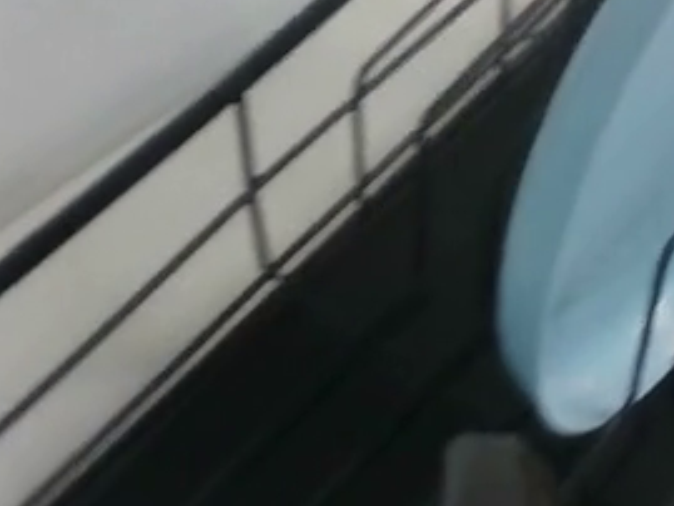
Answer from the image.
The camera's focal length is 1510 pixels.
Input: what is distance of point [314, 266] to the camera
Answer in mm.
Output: 537 millimetres
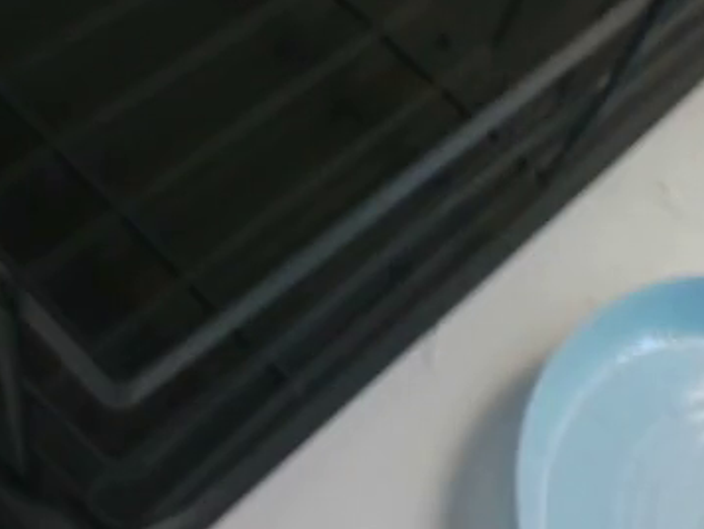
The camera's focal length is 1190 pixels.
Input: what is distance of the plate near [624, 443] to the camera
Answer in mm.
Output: 374 millimetres
